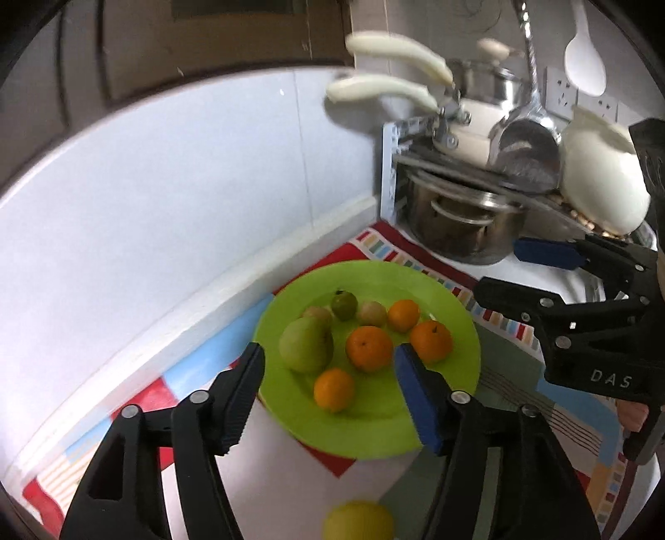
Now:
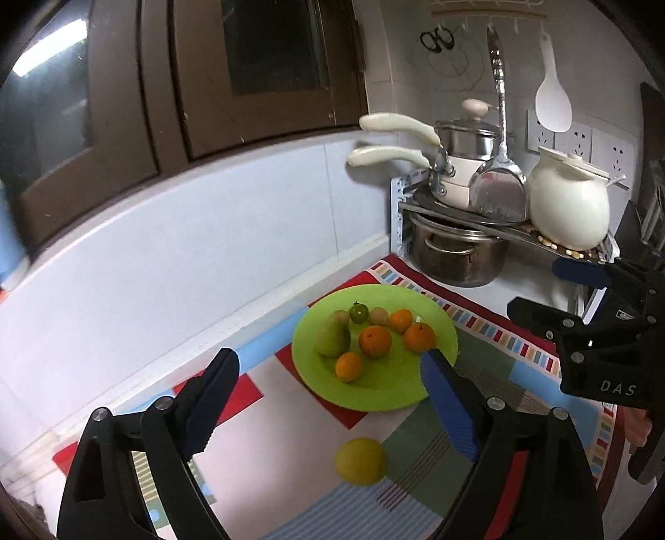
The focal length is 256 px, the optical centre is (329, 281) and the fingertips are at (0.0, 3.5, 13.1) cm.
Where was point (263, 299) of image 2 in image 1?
[212, 286]
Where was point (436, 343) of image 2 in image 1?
[454, 350]
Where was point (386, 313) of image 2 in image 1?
[382, 307]
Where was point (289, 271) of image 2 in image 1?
[245, 246]
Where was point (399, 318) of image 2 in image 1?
[400, 313]
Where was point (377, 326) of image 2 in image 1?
[372, 327]
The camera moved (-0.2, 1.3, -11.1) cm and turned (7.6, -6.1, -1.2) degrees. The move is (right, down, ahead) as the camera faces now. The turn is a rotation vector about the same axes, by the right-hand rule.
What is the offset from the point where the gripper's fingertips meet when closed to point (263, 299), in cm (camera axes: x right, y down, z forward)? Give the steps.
In image 1: (212, 286)
Lens distortion: too large to triangulate
Depth ≈ 36.3 cm
Right of the camera ≈ -9.6 cm
Down from the camera ≈ 2.6 cm
Offset = (right, down, depth) - fingertips = (-9.6, 2.6, 36.3) - (0.0, 3.5, 13.1) = (-9.6, -0.9, 23.2) cm
Between the fingers? no
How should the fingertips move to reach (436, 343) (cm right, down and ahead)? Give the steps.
In image 1: (454, 350)
Lens distortion: large, but it has little effect on this depth
Without the rotation = (454, 350) rotated by (-7.6, 6.1, 1.2) degrees = (495, 397)
Disparity in x = 495 - 436 = 59 px
Pixels from centre = 495 - 329 = 166 px
Depth = (focal length · move right - pixels from centre · move ahead) / disparity = (256 · (-0.2) - 166 · (-11.1)) / 59 = (-51.2 - (-1842.6)) / 59 = 1791.4 / 59 = 30.4 cm
Right of the camera ≈ 13.8 cm
Down from the camera ≈ 8.0 cm
Offset = (right, down, depth) - fingertips = (13.8, 8.0, 30.4) - (0.0, 3.5, 13.1) = (13.8, 4.5, 17.3) cm
Between the fingers? no
